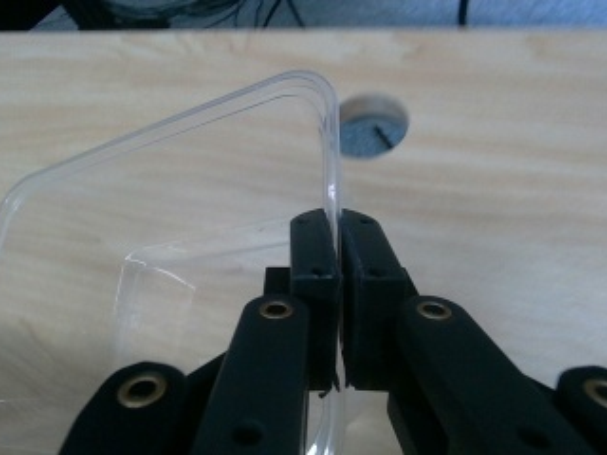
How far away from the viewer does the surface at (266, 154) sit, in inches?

about 9.8 in

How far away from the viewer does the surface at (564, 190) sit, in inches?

about 7.8 in

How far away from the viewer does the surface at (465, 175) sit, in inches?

about 8.4 in

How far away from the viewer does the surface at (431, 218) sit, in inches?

about 8.1 in

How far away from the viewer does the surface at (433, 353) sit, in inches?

about 2.5 in

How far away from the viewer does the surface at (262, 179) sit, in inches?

about 9.5 in

